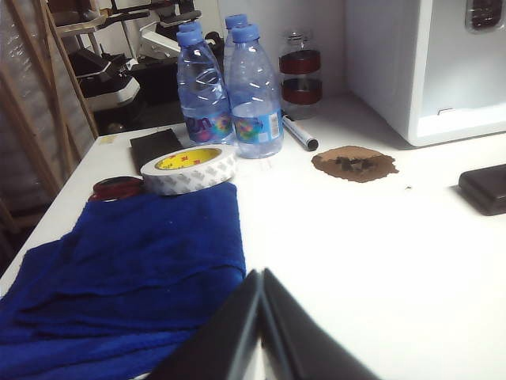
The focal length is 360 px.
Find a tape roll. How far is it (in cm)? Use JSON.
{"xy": [192, 169], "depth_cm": 39.5}
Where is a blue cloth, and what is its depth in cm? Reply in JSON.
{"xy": [103, 300], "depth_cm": 27.8}
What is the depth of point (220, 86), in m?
0.495
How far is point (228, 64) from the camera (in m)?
0.462
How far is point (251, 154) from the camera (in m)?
0.498
